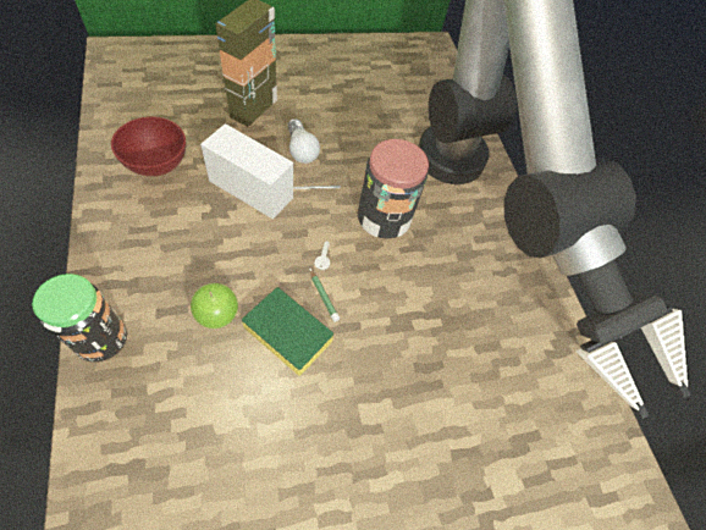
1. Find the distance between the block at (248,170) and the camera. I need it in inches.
27.1 inches
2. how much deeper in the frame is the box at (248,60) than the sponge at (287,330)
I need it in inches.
4.7 inches
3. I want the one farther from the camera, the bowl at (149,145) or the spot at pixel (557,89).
The bowl at (149,145)
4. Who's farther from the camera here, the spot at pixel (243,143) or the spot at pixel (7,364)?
The spot at pixel (7,364)
